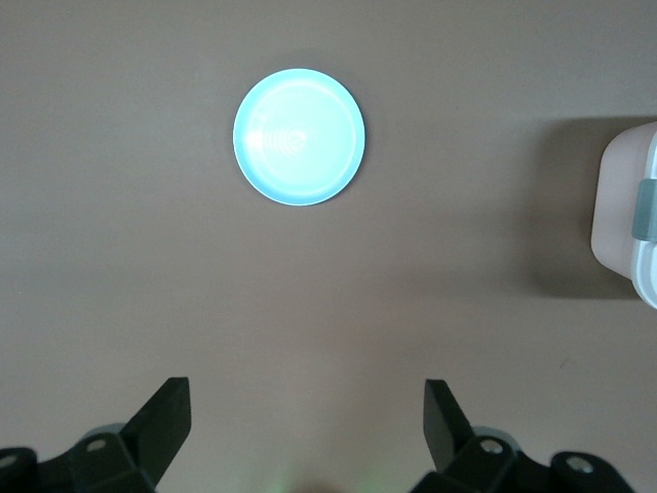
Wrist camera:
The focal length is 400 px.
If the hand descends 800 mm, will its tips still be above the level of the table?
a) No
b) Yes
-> a
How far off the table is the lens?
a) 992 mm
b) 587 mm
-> b
